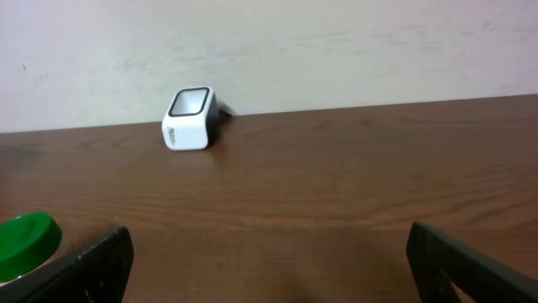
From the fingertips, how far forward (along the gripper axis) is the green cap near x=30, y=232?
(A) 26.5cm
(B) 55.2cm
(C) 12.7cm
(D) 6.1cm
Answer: (C) 12.7cm
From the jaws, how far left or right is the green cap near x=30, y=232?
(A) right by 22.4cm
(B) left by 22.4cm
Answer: (B) left by 22.4cm
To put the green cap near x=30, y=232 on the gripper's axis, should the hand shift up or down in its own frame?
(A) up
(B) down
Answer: (B) down
